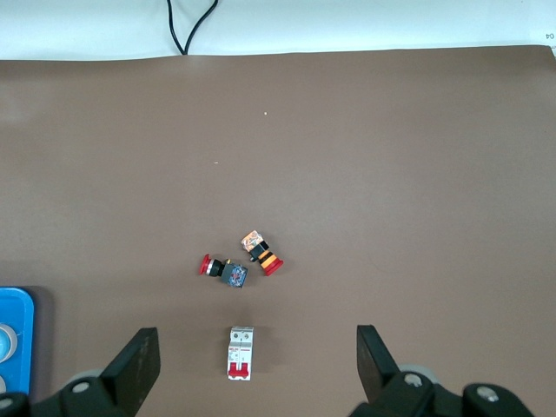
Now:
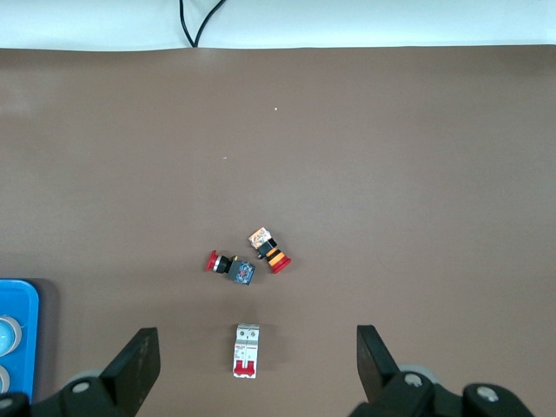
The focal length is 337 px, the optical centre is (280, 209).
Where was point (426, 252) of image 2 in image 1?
[417, 251]
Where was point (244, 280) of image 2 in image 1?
[237, 282]
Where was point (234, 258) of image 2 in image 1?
[226, 261]
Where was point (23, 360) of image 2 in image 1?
[19, 367]
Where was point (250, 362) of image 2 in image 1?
[244, 364]
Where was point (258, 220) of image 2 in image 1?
[250, 223]
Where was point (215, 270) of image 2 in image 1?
[208, 274]
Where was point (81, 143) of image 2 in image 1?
[74, 151]
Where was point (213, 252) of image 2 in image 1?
[206, 256]
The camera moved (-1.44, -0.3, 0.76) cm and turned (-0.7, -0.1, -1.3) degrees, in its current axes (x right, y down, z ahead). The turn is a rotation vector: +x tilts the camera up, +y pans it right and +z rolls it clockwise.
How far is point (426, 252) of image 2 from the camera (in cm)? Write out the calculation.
Same point in image 1: (417, 251)
Lens distortion: small
Without the rotation = (417, 251) rotated by (0.7, 0.1, 1.3) degrees = (417, 250)
Shift in x = 417 - 426 = -9 px, too small to triangulate
Depth by eye: about 59.8 cm
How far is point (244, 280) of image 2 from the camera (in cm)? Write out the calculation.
Same point in image 1: (237, 282)
Lens distortion: small
Without the rotation = (237, 282) rotated by (0.7, 0.1, 1.3) degrees = (236, 277)
Shift in x = 236 - 244 = -8 px, too small to triangulate
Depth by eye: about 55.7 cm
